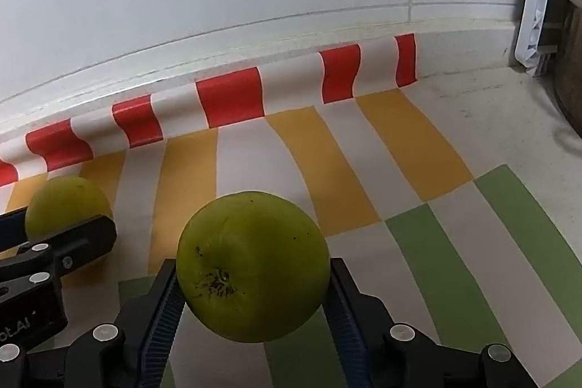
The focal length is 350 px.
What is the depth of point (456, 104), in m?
0.224
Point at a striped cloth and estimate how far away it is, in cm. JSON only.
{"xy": [436, 229], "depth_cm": 15.8}
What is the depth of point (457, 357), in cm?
6.7
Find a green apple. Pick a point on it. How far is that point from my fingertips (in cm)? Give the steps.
Where the fingertips would meet: at (256, 269), depth ~ 12.9 cm
Green apple: at (252, 257), depth ~ 9.2 cm
Ahead = object depth - fingertip depth = 9.2 - 12.9 = -3.7 cm
Right of the fingertips ~ -0.1 cm
Down from the fingertips ~ -1.4 cm
Distance = sqrt(ahead**2 + right**2 + down**2) = sqrt((-3.7)**2 + (-0.1)**2 + (-1.4)**2) = 4.0 cm
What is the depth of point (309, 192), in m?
0.193
